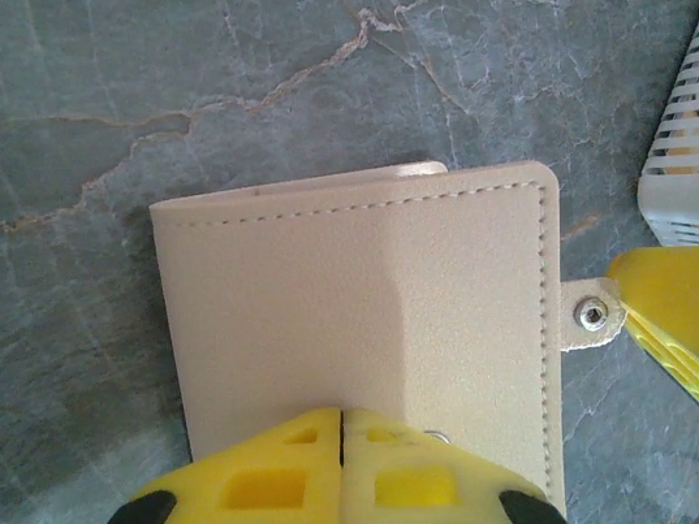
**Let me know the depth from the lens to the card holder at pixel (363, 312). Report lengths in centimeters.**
Approximately 8.8 cm.

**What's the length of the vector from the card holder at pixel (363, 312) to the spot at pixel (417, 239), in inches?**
0.6 in

